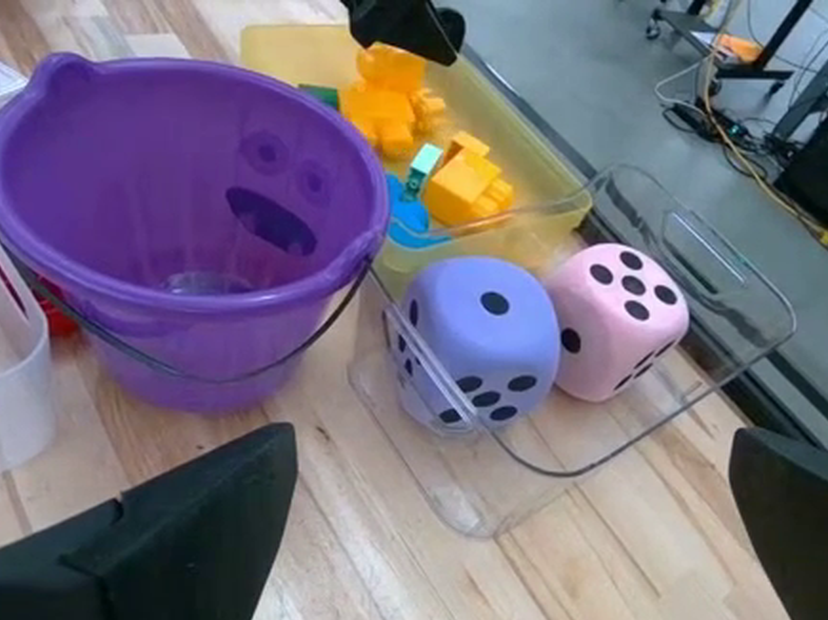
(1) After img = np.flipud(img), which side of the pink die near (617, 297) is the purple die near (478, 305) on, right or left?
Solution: Left.
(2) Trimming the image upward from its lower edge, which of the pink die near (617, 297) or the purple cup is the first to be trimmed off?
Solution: The pink die.
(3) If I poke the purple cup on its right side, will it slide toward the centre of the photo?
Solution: No.
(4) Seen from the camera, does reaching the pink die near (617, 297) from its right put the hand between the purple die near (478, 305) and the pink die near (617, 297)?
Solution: No.
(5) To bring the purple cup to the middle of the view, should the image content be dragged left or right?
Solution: Right.
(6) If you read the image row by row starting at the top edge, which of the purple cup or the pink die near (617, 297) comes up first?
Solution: The purple cup.
